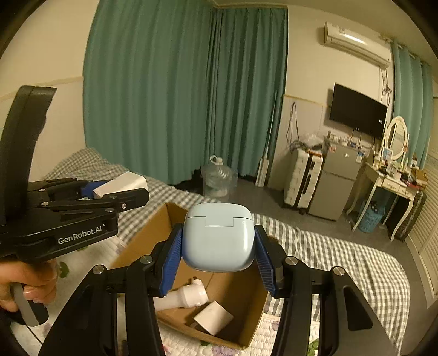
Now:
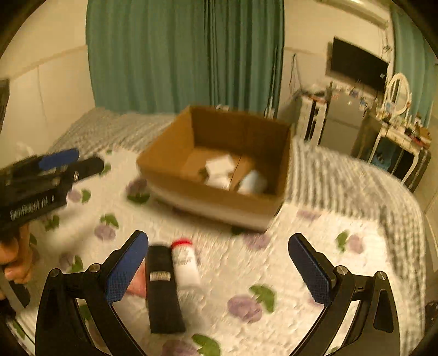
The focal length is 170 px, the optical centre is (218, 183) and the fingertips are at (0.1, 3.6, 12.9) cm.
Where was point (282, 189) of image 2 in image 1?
[249, 339]
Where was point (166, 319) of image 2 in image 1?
out of view
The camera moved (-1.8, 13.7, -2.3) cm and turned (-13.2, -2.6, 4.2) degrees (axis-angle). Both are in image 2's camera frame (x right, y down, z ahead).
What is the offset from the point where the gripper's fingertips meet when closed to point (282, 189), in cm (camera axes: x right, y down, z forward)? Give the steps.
In image 1: (249, 339)
Lens distortion: too large to triangulate
Depth by eye ≈ 20.3 cm
Right of the camera ≈ 8.1 cm
Down from the camera ≈ 0.8 cm
Offset = (right, down, depth) - fingertips = (8.1, 0.8, 20.3) - (0.1, 3.6, 12.9) = (8.0, -2.8, 7.4) cm
Between the fingers? no
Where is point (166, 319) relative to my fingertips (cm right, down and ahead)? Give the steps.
In image 1: out of view, so can't triangulate
Depth by eye ≈ 14.4 cm
Right of the camera ≈ -6.1 cm
Down from the camera ≈ 16.0 cm
Offset = (right, down, depth) - fingertips = (-6.1, 16.0, 14.4) - (0.1, 3.6, 12.9) = (-6.2, 12.4, 1.5) cm
Between the fingers? no
